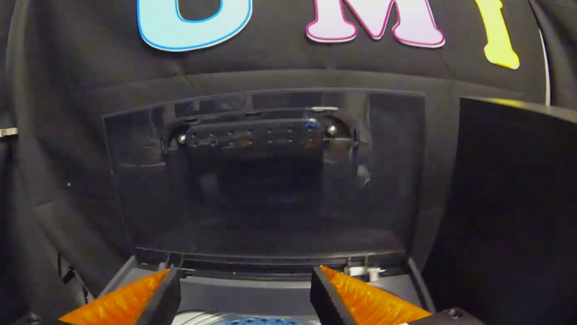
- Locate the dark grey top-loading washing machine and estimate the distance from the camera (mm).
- (253,290), 301 mm
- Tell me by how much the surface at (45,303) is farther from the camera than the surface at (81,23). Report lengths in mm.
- 91 mm
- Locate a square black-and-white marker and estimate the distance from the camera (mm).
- There isn't a square black-and-white marker in this view.
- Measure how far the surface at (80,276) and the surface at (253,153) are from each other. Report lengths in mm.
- 980 mm
